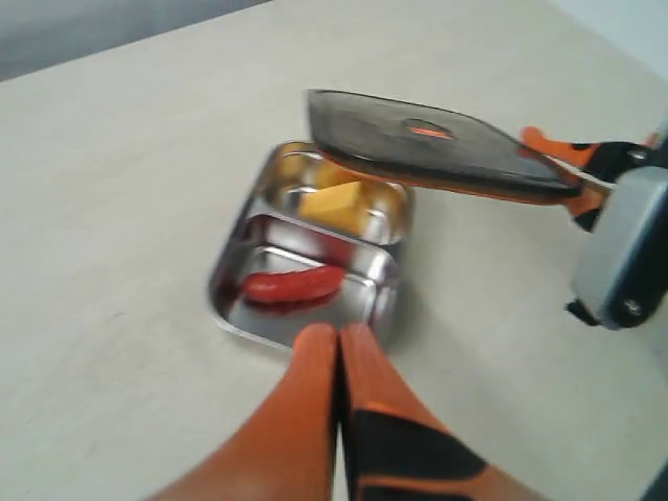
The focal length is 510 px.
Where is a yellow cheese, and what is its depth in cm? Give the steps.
Pixel: (337, 208)
Endpoints: (309, 193), (365, 210)
Size in pixels = √((365 - 309)² + (210 - 193)²) = 59 px
True size ≈ 6.2 cm
Depth = focal length · true size / size in pixels = 510 · 6.2 / 59 = 53.6 cm
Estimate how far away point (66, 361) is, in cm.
42.6
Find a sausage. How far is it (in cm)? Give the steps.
Pixel: (318, 282)
Endpoints: (243, 291), (342, 280)
Size in pixels = √((342 - 243)² + (291 - 280)²) = 100 px
True size ≈ 9.2 cm
Depth = focal length · true size / size in pixels = 510 · 9.2 / 100 = 46.9 cm
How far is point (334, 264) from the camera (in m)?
0.504
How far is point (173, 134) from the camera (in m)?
0.590
